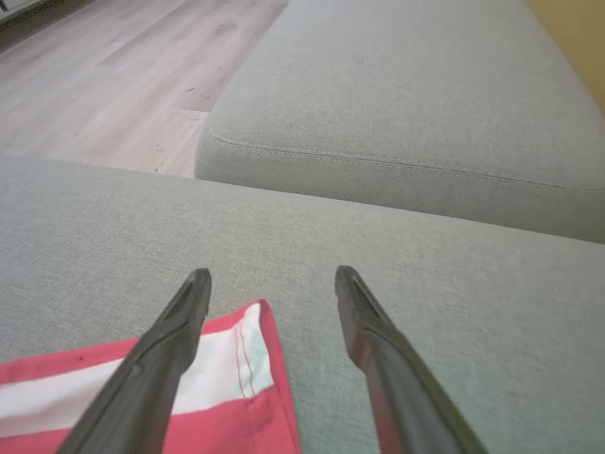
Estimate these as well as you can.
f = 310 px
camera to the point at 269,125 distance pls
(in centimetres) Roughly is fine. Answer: 41 cm, roughly.
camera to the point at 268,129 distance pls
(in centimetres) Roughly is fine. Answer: 41 cm, roughly.
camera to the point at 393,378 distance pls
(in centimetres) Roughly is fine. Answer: 7 cm, roughly.
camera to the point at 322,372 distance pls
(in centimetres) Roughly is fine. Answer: 17 cm, roughly.
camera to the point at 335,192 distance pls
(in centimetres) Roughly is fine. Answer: 40 cm, roughly.
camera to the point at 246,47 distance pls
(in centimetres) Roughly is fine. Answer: 146 cm, roughly.
